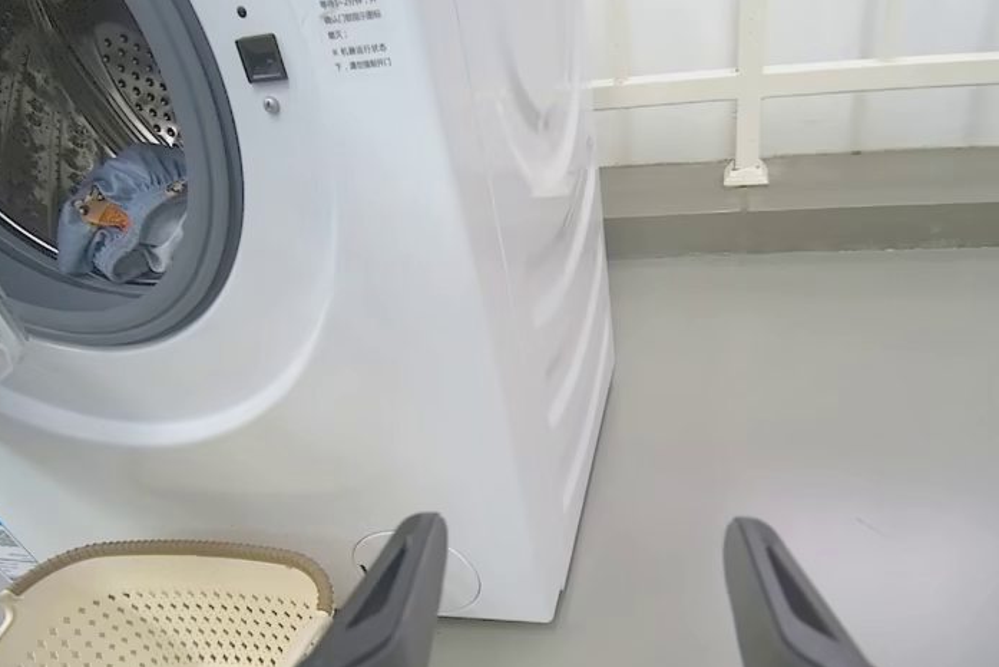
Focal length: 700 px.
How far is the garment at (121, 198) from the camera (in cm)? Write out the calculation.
Physical span ≈ 9.4 cm
Endpoints: (121, 152), (121, 281)
Span in the image = 281 − 152 = 129 px
Distance = focal length × physical span / span in the image = 700 × 9.4 / 129 = 51.0 cm
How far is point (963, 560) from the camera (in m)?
0.59
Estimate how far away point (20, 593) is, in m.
0.52
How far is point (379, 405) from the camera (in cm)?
45.5
